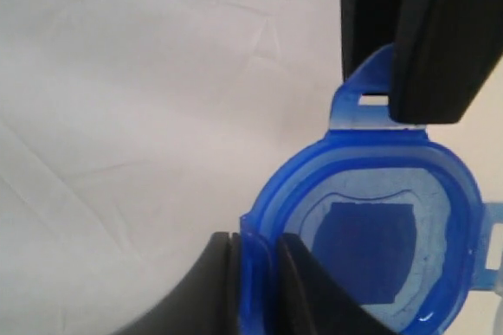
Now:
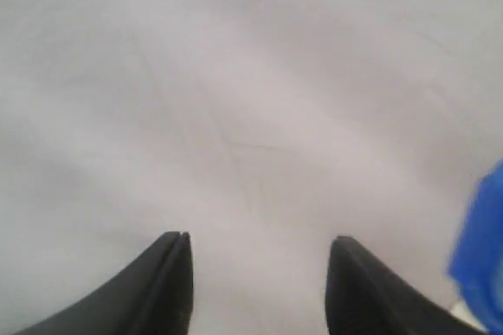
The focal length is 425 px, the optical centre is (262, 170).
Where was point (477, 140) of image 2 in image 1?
[308, 95]
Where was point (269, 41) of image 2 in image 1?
[61, 70]
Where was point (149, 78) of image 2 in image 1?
out of view
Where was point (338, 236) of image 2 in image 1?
[217, 234]
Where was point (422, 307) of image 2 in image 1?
on the gripper
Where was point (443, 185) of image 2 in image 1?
[295, 147]
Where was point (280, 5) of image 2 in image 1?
[58, 31]
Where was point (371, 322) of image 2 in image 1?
on the gripper
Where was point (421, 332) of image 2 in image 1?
on the gripper
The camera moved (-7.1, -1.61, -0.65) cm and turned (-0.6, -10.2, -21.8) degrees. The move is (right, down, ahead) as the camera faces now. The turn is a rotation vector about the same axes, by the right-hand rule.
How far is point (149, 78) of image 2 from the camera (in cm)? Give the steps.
Match in image 1: out of view, so can't triangulate
Depth ≈ 39.6 cm
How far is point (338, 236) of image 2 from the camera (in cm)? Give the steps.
Match in image 1: (217, 234)
Lens distortion: small
Without the rotation = (217, 234) rotated by (0.6, 10.2, 21.8) degrees = (272, 222)
Shift in x = 272 - 338 = -66 px
Pixels from centre = 272 - 262 = 10 px
Depth = (focal length × move right - pixels from centre × move ahead) / shift = (425 × (-7.1) - 10 × (-0.65)) / (-66) = (-3017.5 - (-6.5)) / (-66) = -3011 / (-66) = 45.6 cm
